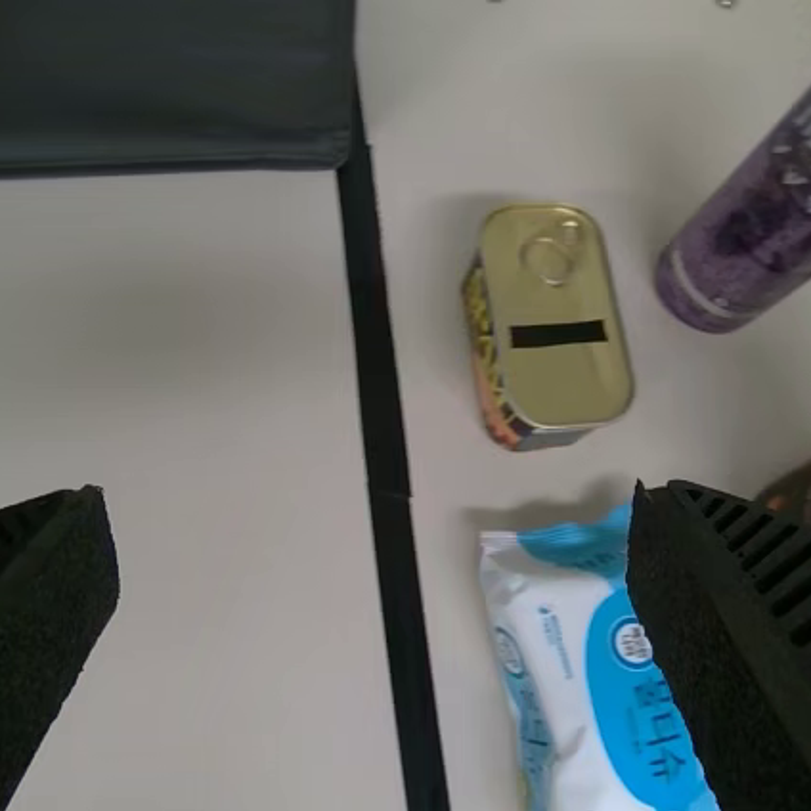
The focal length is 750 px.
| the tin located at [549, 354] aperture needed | 6 centimeters. |
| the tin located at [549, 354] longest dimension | 11 centimeters. |
